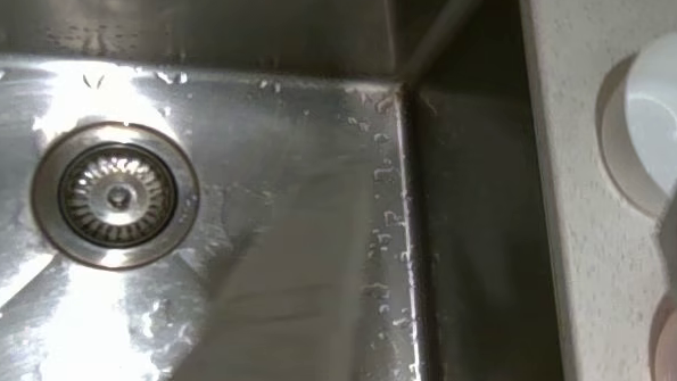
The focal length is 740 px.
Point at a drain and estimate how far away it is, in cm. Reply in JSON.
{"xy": [115, 201], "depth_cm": 54.6}
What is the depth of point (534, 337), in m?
0.457
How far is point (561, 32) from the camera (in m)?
0.478
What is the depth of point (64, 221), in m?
0.533
